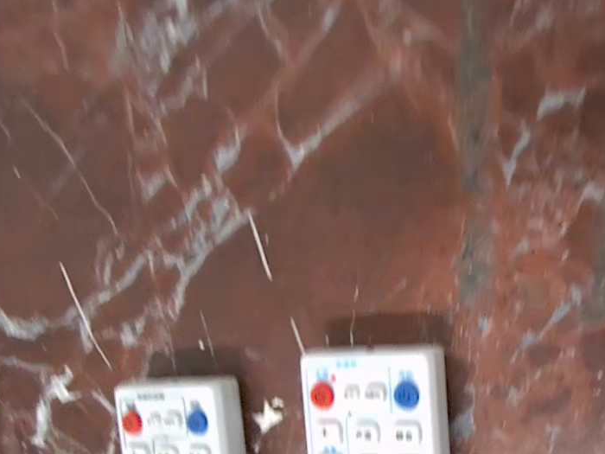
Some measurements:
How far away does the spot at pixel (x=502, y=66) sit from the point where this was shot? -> Close to 0.179 m.
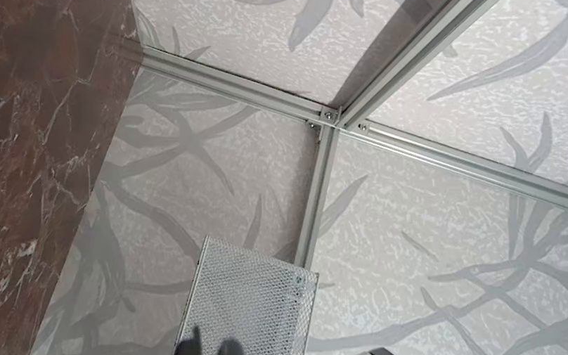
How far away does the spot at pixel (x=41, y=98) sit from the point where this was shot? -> Close to 0.432 m.
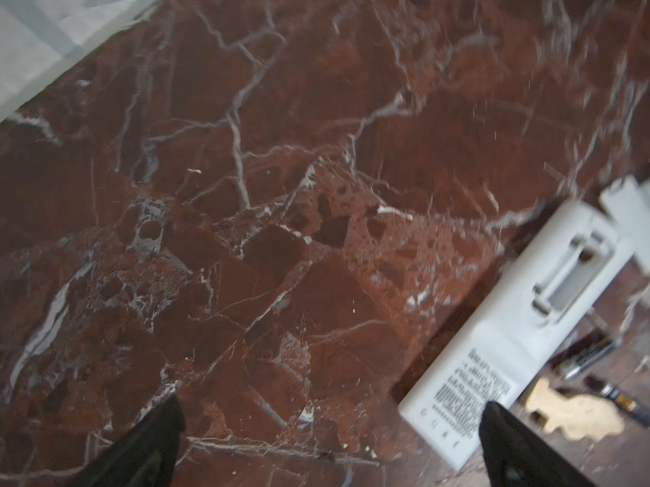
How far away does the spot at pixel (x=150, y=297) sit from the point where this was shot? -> Close to 0.249 m.
